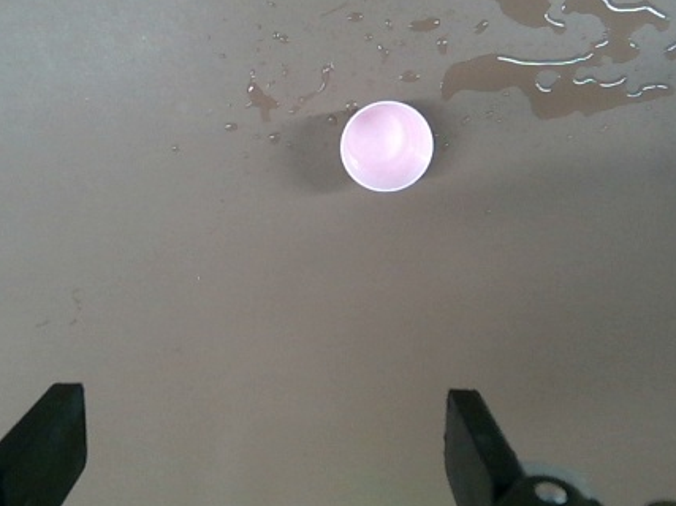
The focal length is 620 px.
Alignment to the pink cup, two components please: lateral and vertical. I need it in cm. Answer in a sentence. That's 8.7 centimetres right and 7.0 centimetres up.
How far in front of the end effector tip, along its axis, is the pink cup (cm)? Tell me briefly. The pink cup: 43.0 centimetres.
